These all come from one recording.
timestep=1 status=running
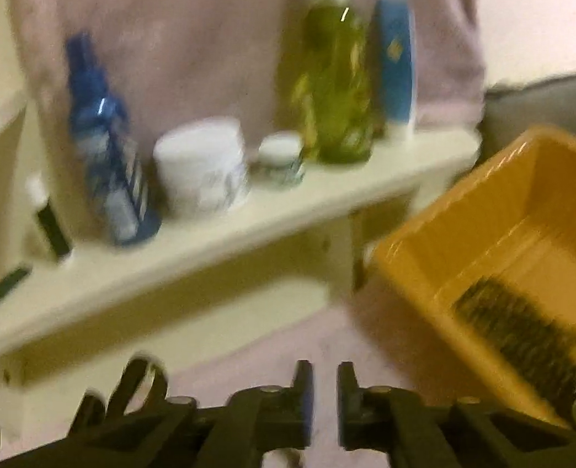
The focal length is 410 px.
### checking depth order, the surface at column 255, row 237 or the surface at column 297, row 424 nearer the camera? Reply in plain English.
The surface at column 297, row 424, it seems.

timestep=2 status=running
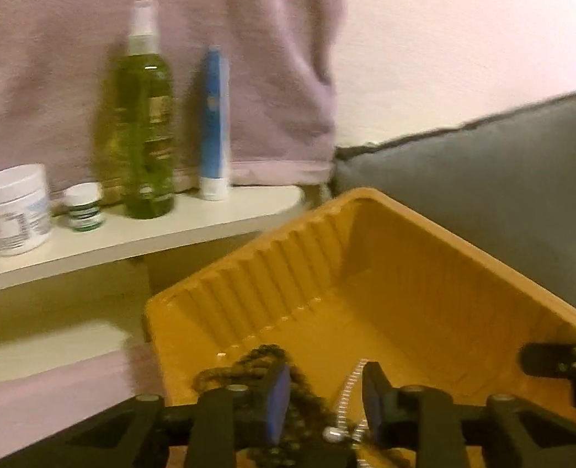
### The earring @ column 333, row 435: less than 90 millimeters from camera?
nope

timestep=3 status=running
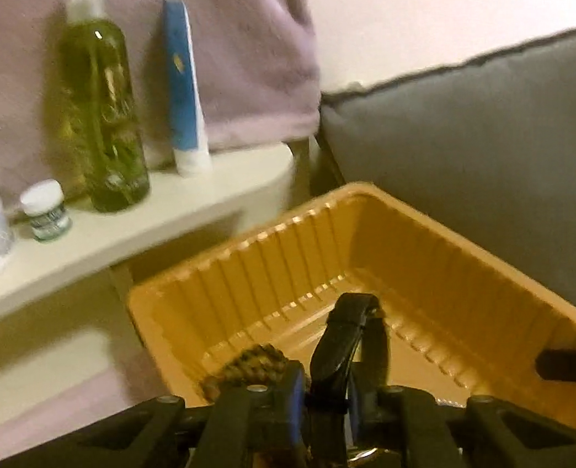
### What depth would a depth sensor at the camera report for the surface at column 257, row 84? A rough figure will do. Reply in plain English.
335 millimeters.

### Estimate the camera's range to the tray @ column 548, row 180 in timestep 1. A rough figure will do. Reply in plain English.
It's about 313 millimeters away.

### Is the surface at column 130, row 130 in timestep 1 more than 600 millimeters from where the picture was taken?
nope

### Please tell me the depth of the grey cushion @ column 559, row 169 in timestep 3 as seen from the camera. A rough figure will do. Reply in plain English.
The camera is 239 millimeters from the grey cushion @ column 559, row 169 in timestep 3.

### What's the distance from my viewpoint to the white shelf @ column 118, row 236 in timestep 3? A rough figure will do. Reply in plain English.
Close to 249 millimeters.

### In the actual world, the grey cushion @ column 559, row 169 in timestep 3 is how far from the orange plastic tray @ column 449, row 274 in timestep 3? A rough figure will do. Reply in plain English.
111 millimeters or so.

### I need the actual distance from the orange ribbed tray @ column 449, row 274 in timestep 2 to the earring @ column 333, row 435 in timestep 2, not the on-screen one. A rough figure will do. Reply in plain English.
About 128 millimeters apart.

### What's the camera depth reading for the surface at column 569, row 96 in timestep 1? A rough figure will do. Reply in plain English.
I'd say 325 millimeters.

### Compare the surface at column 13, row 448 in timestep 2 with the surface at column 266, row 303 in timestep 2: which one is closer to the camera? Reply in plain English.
The surface at column 13, row 448 in timestep 2.

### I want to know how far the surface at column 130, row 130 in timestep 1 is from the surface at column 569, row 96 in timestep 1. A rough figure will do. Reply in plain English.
Just about 392 millimeters.

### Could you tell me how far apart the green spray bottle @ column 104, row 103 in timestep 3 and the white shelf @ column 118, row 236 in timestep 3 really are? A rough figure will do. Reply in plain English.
~85 millimeters

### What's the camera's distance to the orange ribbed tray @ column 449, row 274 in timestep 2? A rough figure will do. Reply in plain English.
256 millimeters or so.

